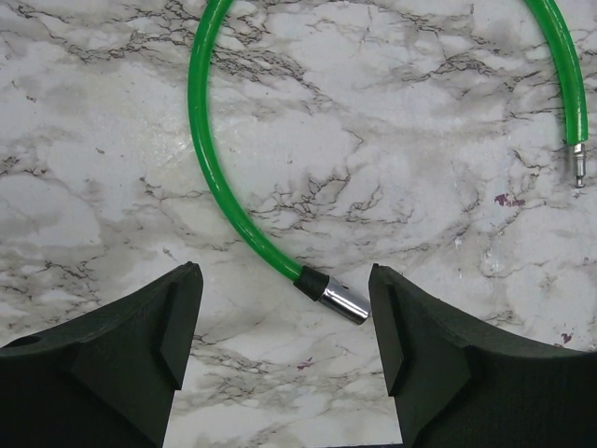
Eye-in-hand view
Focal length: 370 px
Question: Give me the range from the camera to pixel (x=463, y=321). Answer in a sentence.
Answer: The depth is 8.7 cm.

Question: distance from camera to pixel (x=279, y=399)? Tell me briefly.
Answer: About 29.2 cm from the camera.

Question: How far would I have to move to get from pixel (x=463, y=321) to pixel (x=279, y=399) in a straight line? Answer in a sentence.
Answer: That's roughly 24.2 cm.

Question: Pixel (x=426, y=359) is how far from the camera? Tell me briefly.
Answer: Roughly 8.4 cm from the viewpoint.

